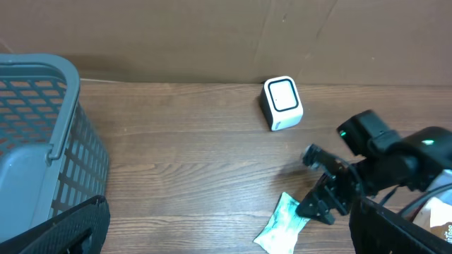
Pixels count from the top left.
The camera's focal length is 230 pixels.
To line the gripper up with the grey basket near (x=54, y=155), it needs to move 222 millimetres to the left.
To be level with the grey basket near (x=54, y=155), the gripper must still advance 174 millimetres.
